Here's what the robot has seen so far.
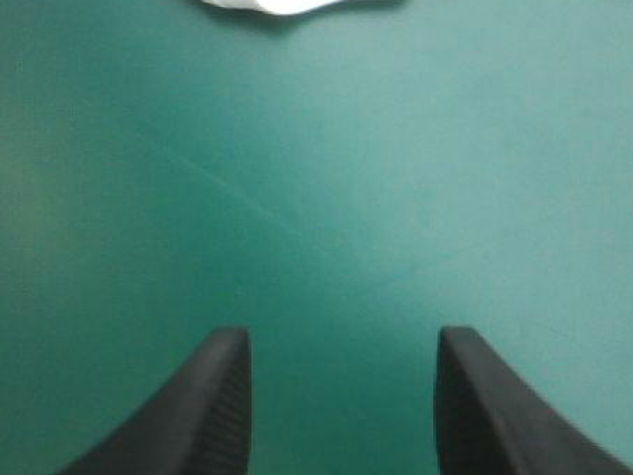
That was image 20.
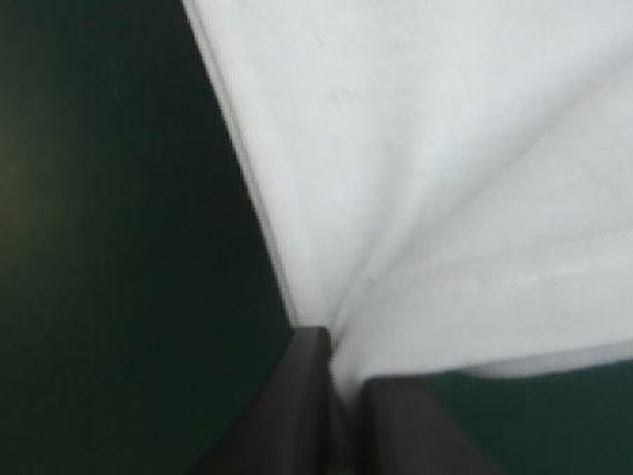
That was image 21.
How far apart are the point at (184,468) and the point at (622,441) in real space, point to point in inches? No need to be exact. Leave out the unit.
6
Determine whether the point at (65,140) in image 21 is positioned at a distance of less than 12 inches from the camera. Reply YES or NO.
YES
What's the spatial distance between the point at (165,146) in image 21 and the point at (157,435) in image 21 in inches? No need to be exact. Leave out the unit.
3
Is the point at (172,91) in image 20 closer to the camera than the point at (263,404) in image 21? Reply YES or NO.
NO
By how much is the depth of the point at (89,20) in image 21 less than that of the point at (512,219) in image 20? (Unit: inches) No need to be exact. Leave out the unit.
4
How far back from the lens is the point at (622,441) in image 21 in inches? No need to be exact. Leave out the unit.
9
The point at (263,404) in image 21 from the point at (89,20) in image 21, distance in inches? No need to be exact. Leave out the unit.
5
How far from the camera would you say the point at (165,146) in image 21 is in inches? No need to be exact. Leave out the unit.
7
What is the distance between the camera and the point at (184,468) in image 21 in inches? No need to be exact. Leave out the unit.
8
